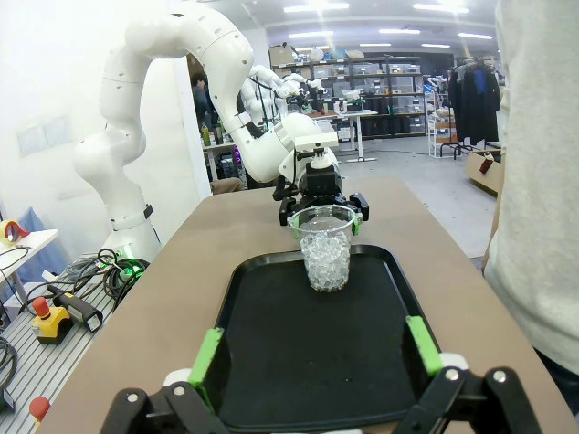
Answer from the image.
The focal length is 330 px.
Who is nearer to the camera, the surface at column 181, row 69 or the surface at column 89, row 327?
surface at column 89, row 327
Give me the depth of the surface at column 390, row 263. [centimetres] Digits only.
47.7
Which is at less depth: the surface at column 352, row 147 or the surface at column 117, row 179?
surface at column 117, row 179
Which is at less depth: the surface at column 142, row 248 or the surface at column 259, row 265?
surface at column 259, row 265
Give me the direct distance from the surface at column 117, row 179 to the surface at column 181, row 69. [centimetres] Digits only.
126.6
What's the length of the vector from the surface at column 390, row 263 to the surface at column 142, row 248 (centimetres)? Digits only.
66.9
